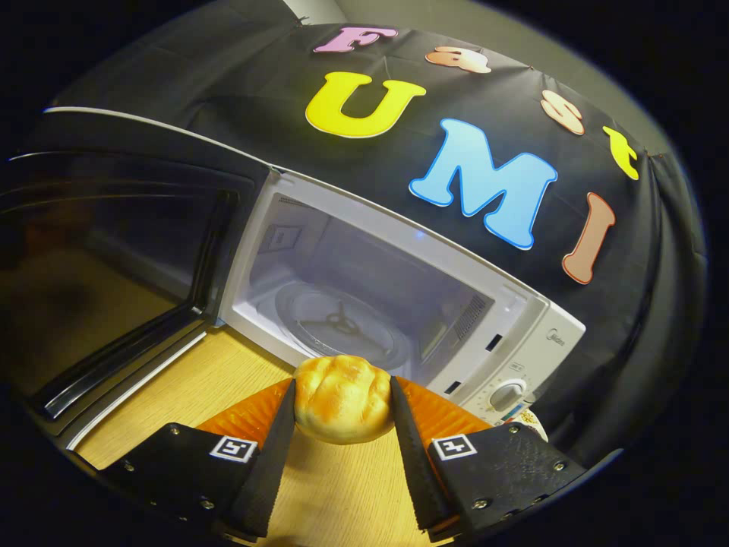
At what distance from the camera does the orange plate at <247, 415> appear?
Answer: That's 0.082 m.
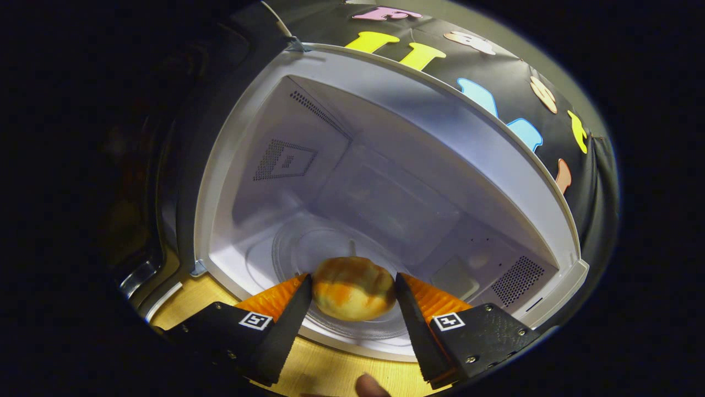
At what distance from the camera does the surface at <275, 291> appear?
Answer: That's 0.100 m.
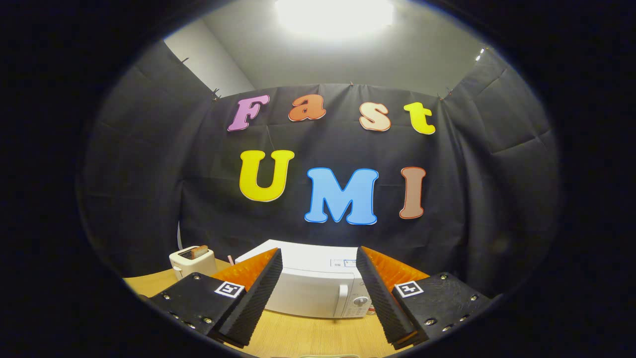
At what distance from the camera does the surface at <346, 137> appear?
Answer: That's 0.800 m.
